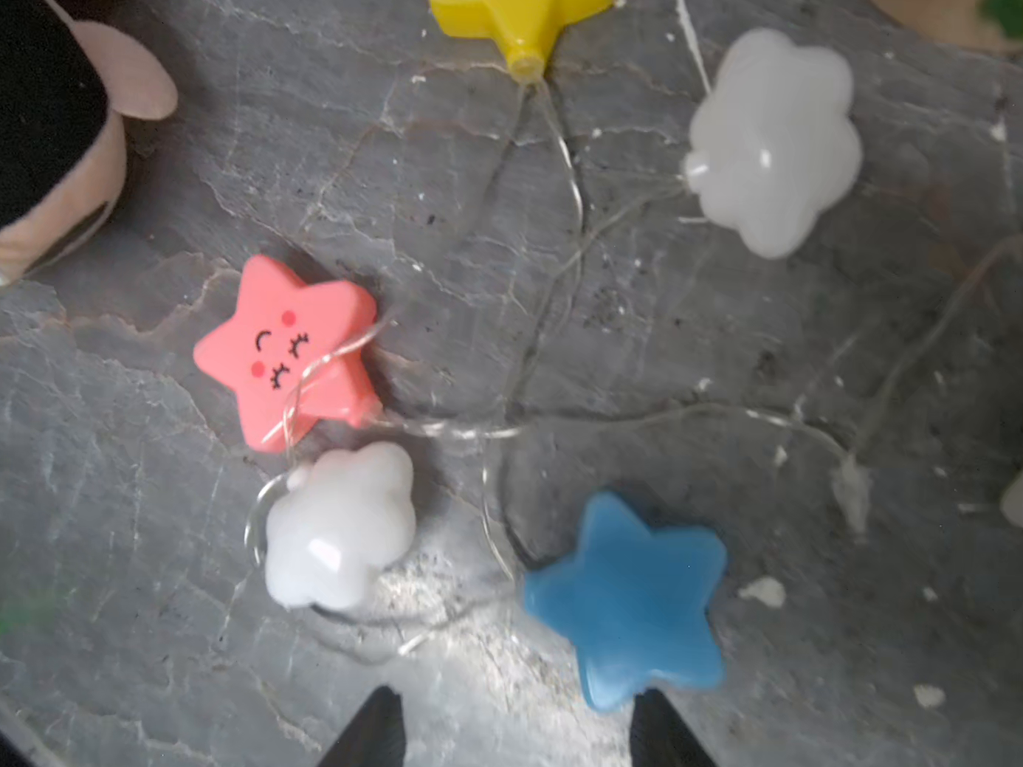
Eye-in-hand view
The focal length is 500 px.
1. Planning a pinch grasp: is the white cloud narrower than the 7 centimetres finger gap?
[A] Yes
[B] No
[A] Yes
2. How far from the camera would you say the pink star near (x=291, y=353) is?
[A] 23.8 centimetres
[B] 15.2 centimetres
[B] 15.2 centimetres
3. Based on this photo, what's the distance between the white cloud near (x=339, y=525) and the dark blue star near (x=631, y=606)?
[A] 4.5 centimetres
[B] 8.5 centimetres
[B] 8.5 centimetres
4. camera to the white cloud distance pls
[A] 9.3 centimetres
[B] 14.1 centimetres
[B] 14.1 centimetres
